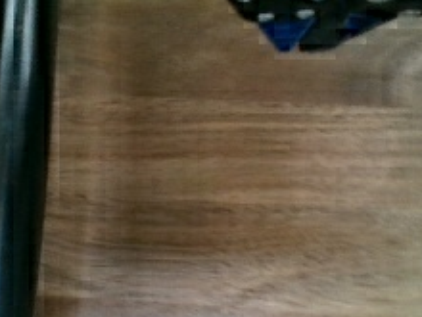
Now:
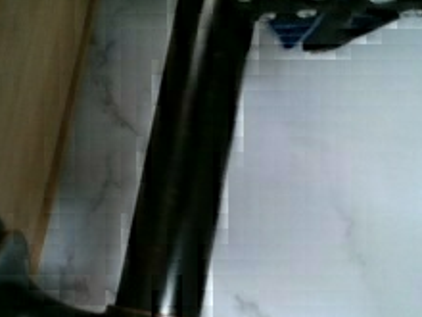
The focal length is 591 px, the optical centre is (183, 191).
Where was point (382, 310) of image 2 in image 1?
out of view
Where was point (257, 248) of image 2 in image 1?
out of view
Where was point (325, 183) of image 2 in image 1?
out of view
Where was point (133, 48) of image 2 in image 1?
out of view
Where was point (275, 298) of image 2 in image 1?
out of view
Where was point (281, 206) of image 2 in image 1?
out of view
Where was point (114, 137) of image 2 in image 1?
out of view
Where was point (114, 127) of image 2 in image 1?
out of view
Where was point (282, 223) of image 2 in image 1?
out of view
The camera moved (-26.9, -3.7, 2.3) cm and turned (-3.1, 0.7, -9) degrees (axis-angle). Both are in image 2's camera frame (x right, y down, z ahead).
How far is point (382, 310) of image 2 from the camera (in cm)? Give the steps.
Same point in image 1: out of view, so can't triangulate
Estimated depth ≈ 22.8 cm
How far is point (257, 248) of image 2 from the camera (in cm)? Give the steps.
Same point in image 1: out of view, so can't triangulate
Estimated depth ≈ 23.1 cm
